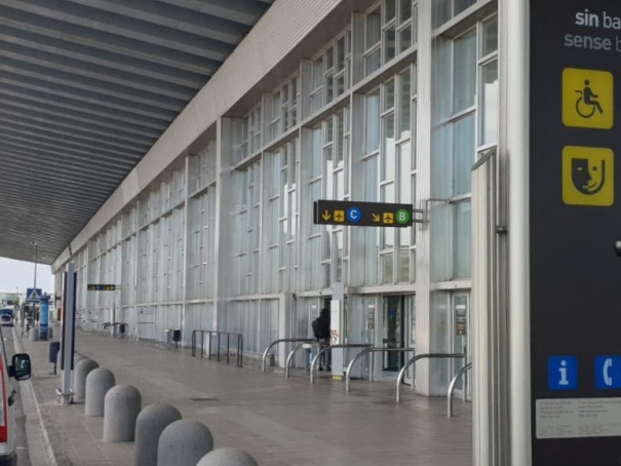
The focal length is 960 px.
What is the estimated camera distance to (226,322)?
3540 cm

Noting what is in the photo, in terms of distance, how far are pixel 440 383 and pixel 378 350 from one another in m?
1.76

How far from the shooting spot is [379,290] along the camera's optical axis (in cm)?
2140

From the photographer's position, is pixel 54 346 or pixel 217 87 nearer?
pixel 54 346

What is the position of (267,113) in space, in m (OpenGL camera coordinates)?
(-1.40, 3.90, -31.48)

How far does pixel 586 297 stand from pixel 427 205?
14.9m

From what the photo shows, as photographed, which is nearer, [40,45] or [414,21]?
[414,21]

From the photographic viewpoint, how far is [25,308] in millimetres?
65204

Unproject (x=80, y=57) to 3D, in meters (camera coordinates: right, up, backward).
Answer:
(-7.36, 5.61, -31.29)

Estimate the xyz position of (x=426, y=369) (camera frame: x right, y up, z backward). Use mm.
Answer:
(2145, -2515, -17584)

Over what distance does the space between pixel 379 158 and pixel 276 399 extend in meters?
7.51

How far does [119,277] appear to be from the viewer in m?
69.5

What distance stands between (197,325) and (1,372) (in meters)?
35.4

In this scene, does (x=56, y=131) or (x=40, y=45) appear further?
(x=56, y=131)

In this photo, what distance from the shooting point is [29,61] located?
3238 cm

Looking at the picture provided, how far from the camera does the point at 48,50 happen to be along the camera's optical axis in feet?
101

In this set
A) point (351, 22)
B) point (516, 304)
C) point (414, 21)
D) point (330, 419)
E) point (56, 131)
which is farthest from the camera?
point (56, 131)

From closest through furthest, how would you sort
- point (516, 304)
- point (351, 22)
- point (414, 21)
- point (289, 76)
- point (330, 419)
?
point (516, 304) < point (330, 419) < point (414, 21) < point (351, 22) < point (289, 76)

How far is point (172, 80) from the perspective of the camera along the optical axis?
34371mm

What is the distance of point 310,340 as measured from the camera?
23660 mm

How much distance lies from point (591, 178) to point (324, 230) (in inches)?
890

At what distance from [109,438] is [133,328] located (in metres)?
50.4

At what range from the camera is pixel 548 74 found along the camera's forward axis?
348 centimetres
